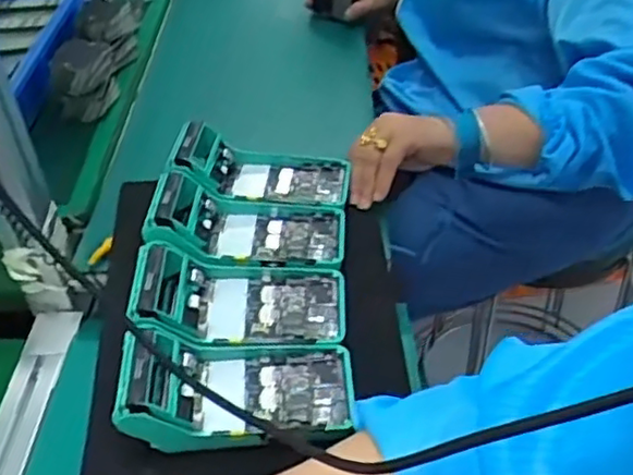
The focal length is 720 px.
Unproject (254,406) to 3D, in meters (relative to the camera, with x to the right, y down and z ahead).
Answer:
(-0.047, 0.127, 0.537)

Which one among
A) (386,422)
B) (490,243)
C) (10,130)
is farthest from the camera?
(490,243)

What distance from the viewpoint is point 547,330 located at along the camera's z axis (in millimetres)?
1322

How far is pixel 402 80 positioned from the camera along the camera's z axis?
36.80 inches

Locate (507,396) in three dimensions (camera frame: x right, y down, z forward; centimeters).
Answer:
(10.5, 8.8, 40.2)

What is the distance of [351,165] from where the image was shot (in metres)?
0.676

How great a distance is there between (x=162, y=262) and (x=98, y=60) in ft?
1.114

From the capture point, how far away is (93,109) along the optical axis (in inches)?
31.79

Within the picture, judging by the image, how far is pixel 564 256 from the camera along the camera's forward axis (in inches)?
35.79

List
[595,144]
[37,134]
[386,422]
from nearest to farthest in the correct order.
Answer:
[386,422] < [595,144] < [37,134]

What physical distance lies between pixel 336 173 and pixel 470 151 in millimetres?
133

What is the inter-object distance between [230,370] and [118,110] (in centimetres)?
41.3

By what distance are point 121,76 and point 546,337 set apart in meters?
0.888

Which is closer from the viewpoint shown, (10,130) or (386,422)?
(386,422)

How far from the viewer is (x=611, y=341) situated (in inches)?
14.94

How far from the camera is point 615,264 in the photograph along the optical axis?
96.0cm

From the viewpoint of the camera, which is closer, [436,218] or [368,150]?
[368,150]

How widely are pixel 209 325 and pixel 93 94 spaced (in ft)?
1.201

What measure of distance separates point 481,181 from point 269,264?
320 millimetres

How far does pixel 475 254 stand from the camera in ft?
2.859

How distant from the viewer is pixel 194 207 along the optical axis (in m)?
0.643

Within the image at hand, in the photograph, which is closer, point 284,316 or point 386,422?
point 386,422

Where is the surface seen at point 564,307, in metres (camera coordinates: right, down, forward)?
(0.438, 0.124, 1.287)
